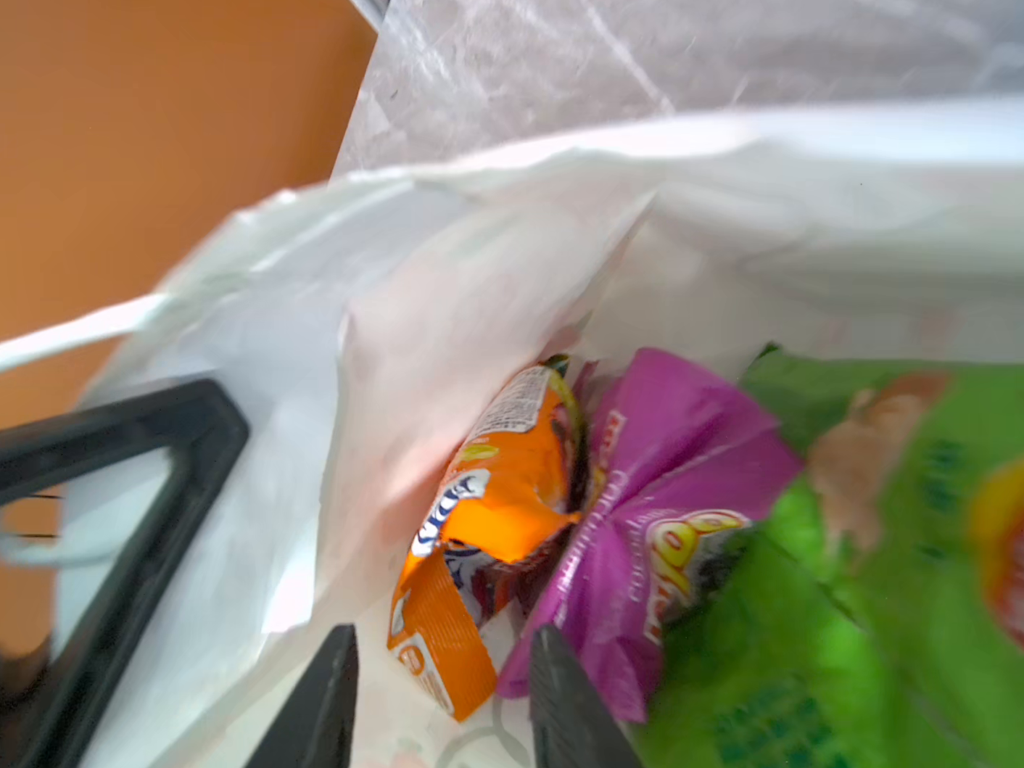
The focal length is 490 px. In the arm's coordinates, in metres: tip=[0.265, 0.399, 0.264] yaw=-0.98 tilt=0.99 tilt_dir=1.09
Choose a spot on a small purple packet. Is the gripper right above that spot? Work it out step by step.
Small purple packet: pixel (658, 482)
Going straight down, the gripper lands at: (579, 616)
Gap right in the picture: about 0.027 m
Gap up in the picture: about 0.037 m
Picture right, in the arm's axes = (cos(yaw), sin(yaw)) = (cos(-0.98), sin(-0.98)) = (0.557, -0.830)
Picture up, in the arm's axes = (-sin(yaw), cos(yaw)) = (0.830, 0.557)
Move = gap right * picture right + gap up * picture up = 0.027 * (0.557, -0.830) + 0.037 * (0.830, 0.557) = (0.046, -0.002) m
New position = tip + move = (0.265, 0.399) + (0.046, -0.002) = (0.311, 0.397) m
Distance to move = sqrt(0.046^2 + (-0.002)^2) = 0.046 m
Lined up (within 0.02 m)? 0.046 >= 0.02, so no
